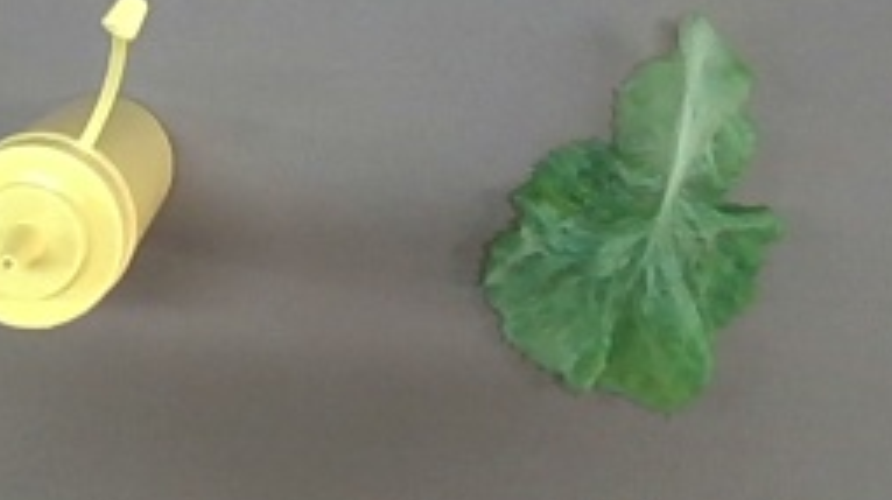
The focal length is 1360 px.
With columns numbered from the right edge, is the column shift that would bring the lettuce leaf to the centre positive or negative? positive
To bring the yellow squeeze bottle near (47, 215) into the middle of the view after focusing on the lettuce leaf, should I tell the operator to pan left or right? left
